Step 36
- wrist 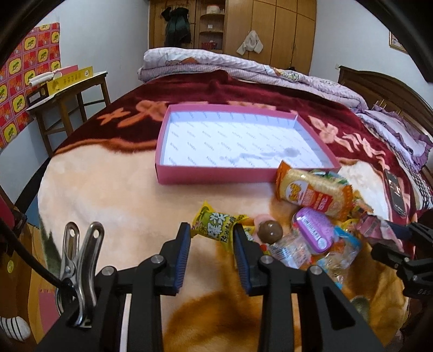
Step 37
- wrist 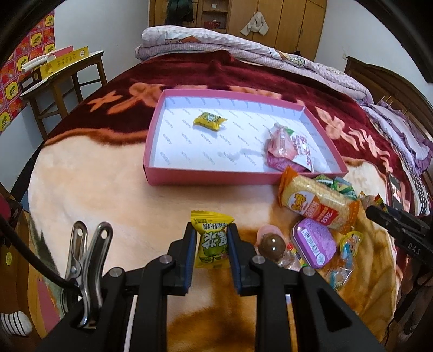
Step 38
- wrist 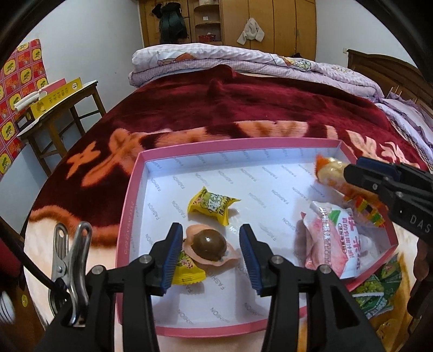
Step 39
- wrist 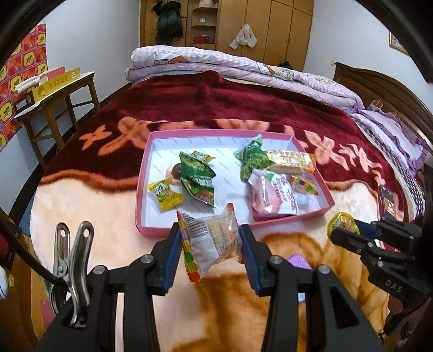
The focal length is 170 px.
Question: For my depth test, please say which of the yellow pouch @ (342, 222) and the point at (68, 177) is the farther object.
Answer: Farther: the point at (68, 177)

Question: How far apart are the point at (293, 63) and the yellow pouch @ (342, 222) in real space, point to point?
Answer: Estimated: 323.7 cm.

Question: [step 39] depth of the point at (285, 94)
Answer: I'd estimate 62.7 cm.

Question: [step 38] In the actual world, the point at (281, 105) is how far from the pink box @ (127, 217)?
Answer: Best guess: 41.1 cm.

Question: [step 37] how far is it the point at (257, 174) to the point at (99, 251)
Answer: Approximately 14.9 cm.

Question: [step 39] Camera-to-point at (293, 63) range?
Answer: About 208.5 cm from the camera.

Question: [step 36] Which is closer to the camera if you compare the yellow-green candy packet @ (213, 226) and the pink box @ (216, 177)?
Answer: The yellow-green candy packet is the nearer one.

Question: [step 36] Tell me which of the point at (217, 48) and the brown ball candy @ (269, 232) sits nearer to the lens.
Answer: That would be the brown ball candy @ (269, 232).

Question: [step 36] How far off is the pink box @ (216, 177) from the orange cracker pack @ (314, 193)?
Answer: Looks like 11.5 cm.

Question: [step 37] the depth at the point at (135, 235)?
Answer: It's about 14.5 cm away.

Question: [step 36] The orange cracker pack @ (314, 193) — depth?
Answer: Its depth is about 15.7 cm.

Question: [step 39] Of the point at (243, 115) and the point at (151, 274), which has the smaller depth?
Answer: the point at (151, 274)

